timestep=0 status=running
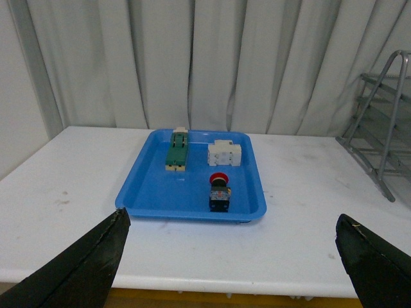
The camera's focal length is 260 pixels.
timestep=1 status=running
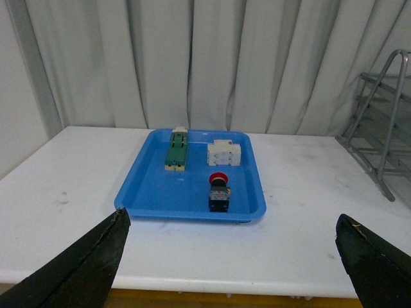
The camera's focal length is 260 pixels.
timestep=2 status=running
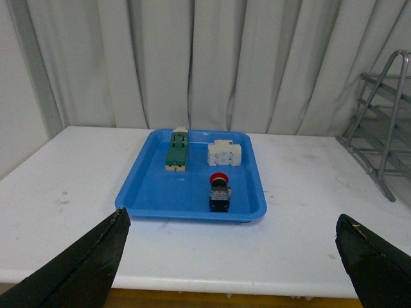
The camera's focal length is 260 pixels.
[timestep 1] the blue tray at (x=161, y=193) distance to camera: 51 cm
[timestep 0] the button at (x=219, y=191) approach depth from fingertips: 30 cm
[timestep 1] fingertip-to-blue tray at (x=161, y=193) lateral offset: left 10 cm
